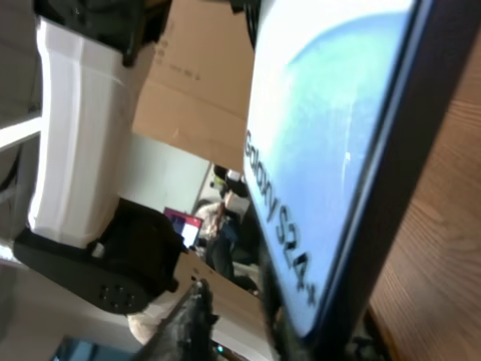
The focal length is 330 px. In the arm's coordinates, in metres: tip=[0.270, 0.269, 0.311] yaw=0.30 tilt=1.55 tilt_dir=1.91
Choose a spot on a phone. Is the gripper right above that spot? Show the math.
Phone: pixel (337, 130)
Going straight down, the gripper lands: right of the picture
Gap right in the picture ≈ 0.058 m, after correcting for the viewing angle (in raw pixels, the point is left of the landing spot)
Gap up in the picture ≈ -0.024 m
Picture right, in the arm's axes = (cos(yaw), sin(yaw)) = (cos(0.30), sin(0.30)) = (0.955, 0.296)
Picture up, in the arm's axes = (-sin(yaw), cos(yaw)) = (-0.296, 0.955)
Move = gap right · picture right + gap up · picture up = 0.058 · (0.955, 0.296) + (-0.024) · (-0.296, 0.955) = (0.062, -0.006) m
Target = tip + move = (0.270, 0.269) + (0.062, -0.006) = (0.332, 0.263) m
Length of the move = √(0.062² + (-0.006)²) = 0.062 m
Lined up (within 0.02 m)? 0.062 ≥ 0.02, so no
